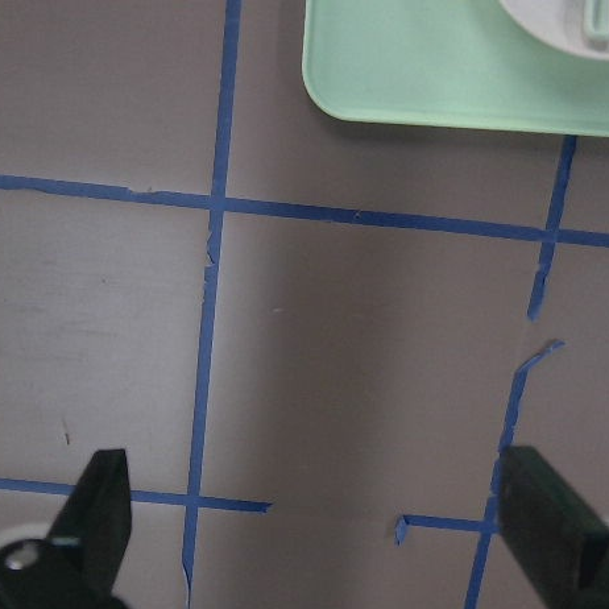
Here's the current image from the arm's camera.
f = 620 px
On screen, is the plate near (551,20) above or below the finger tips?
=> above
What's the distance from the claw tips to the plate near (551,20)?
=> 38 cm
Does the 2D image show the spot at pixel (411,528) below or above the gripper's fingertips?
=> below
